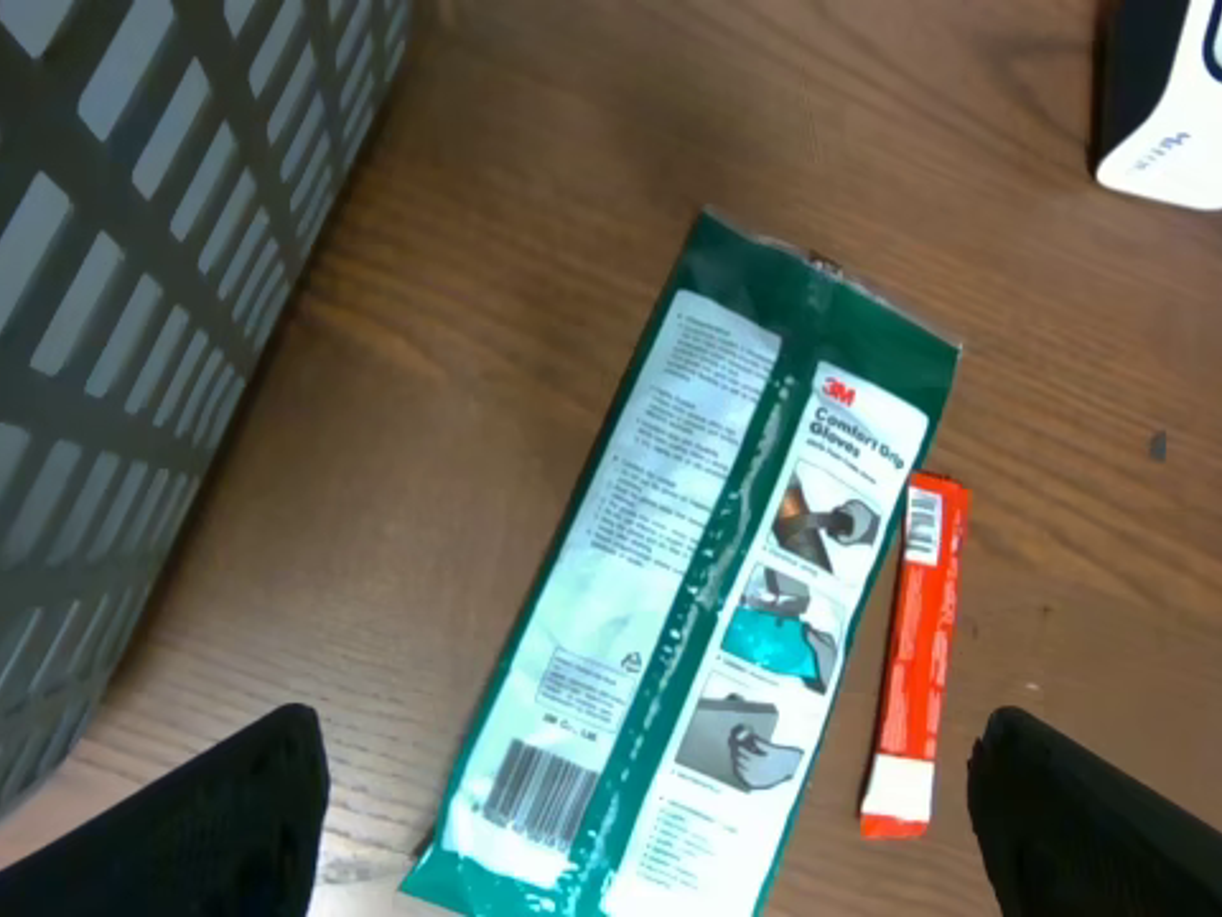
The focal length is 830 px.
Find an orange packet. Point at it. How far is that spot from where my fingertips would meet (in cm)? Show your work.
Where the fingertips would meet: pixel (634, 752), depth: about 9.5 cm
Orange packet: pixel (938, 500), depth: about 37.3 cm
Ahead = object depth - fingertip depth = 37.3 - 9.5 = 27.8 cm
Right of the fingertips: about 13.4 cm
Down from the fingertips: about -1.5 cm
Straight-line distance = sqrt(ahead^2 + right^2 + down^2) = sqrt(27.8^2 + 13.4^2 + (-1.5)^2) = 30.9 cm
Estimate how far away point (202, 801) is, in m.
0.073
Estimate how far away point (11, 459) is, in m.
0.140
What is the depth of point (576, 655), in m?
0.325
